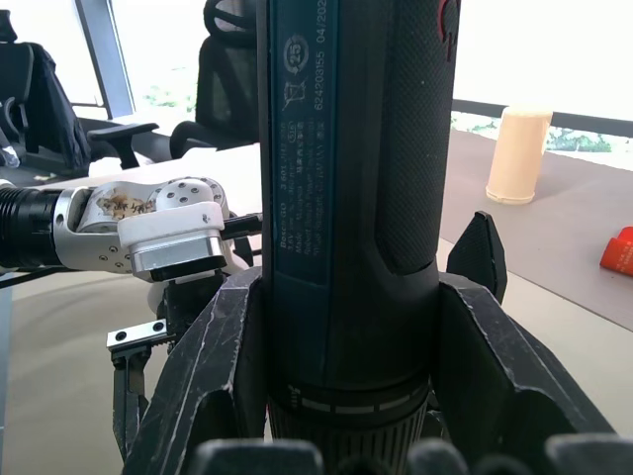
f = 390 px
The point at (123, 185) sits 270 mm from the camera.
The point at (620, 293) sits 331 mm from the camera.
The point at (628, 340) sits 281 mm from the camera.
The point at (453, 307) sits 76 mm from the camera.
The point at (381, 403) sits 75 mm from the camera.
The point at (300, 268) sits 70 mm from the camera.
